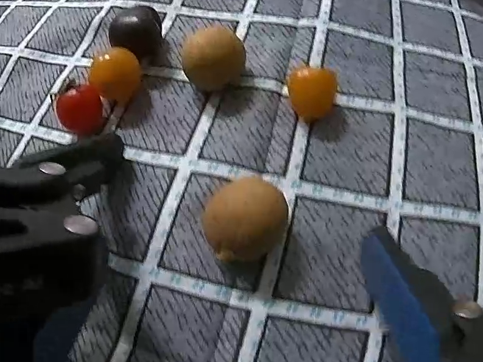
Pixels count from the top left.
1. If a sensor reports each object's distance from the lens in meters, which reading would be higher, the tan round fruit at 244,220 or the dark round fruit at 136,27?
The dark round fruit
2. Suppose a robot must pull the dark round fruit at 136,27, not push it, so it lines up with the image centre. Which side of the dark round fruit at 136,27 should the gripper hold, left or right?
Right
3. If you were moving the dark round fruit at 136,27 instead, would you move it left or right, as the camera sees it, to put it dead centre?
Right
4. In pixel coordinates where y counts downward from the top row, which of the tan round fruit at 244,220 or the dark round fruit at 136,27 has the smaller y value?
The dark round fruit
